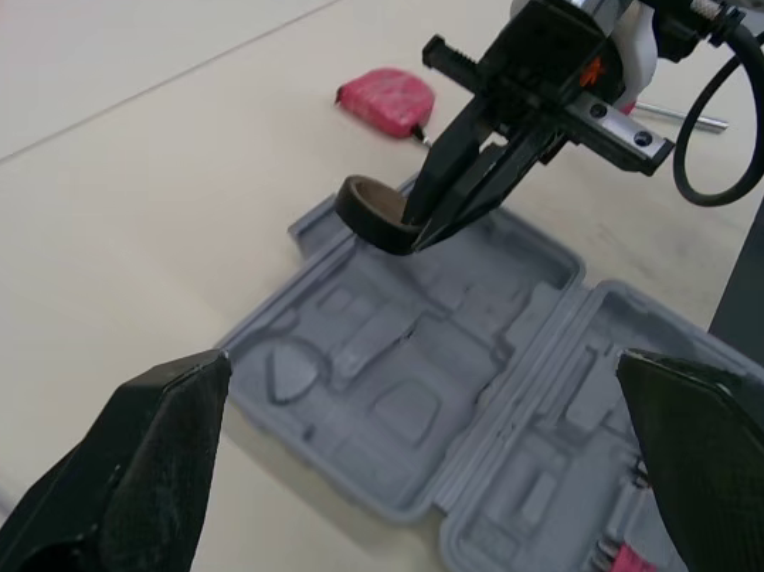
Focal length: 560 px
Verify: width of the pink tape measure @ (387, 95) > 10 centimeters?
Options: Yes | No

No

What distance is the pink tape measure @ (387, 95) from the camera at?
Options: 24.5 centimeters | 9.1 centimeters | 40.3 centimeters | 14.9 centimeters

40.3 centimeters

